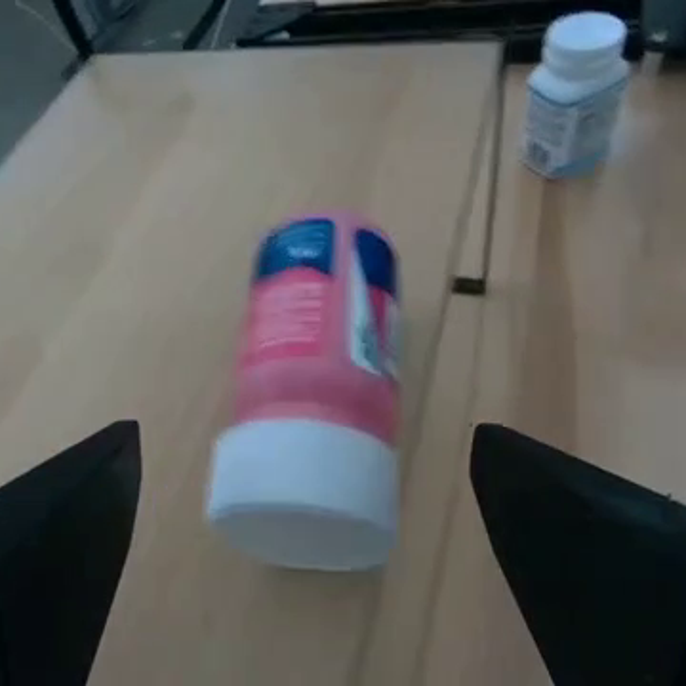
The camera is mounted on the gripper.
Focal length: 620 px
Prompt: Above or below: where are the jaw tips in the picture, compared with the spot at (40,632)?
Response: above

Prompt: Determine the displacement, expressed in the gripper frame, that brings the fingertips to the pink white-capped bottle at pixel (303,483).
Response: left 0.3 centimeters, down 0.4 centimeters and back 0.2 centimeters

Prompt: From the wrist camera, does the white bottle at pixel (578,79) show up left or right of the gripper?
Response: right

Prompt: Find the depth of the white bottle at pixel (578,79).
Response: about 34.5 centimeters

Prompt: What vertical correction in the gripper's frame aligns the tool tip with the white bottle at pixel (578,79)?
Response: up 8.1 centimeters

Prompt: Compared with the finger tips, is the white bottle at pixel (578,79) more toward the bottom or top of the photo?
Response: top

